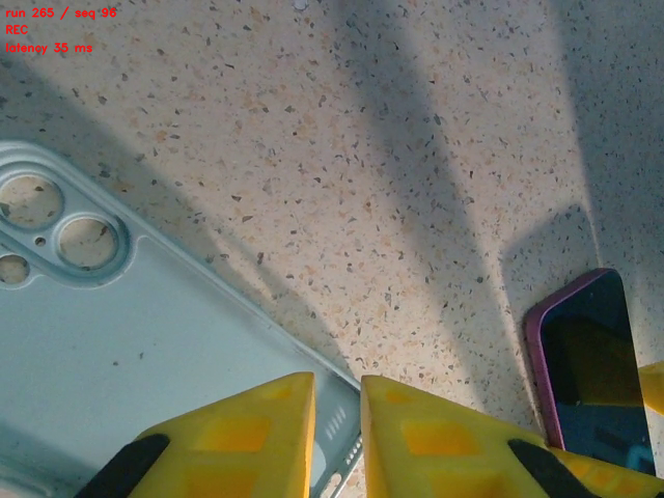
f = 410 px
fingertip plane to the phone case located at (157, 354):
2.8 cm.
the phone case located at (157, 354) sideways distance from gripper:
Left: 5.6 cm.
